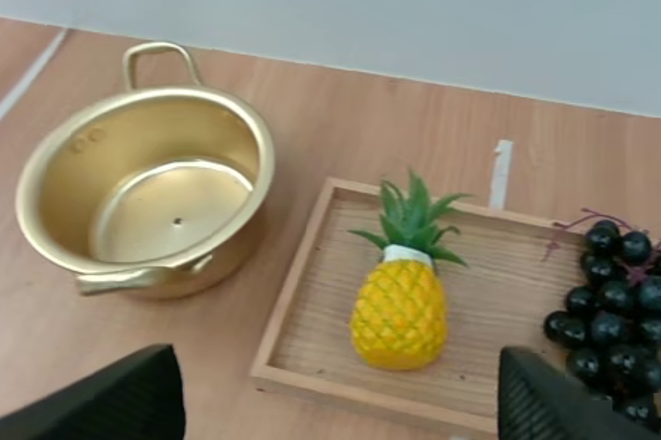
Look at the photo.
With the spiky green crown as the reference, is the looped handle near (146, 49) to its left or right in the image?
left
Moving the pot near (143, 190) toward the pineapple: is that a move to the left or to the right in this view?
right
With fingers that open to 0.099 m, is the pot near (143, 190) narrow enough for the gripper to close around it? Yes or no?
no
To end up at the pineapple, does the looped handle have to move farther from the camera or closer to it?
closer
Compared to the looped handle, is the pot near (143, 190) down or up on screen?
down
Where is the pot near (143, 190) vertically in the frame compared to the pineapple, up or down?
up
